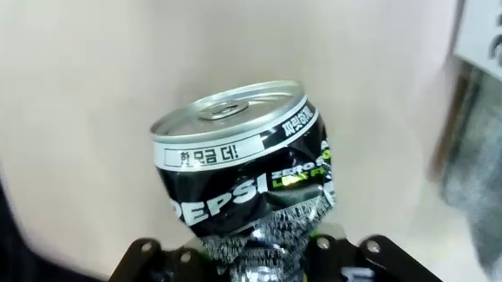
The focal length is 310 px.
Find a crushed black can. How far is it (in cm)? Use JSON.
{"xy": [241, 166], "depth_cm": 10.0}
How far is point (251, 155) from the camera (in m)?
0.100
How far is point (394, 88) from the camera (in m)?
0.155
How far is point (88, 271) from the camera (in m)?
0.258
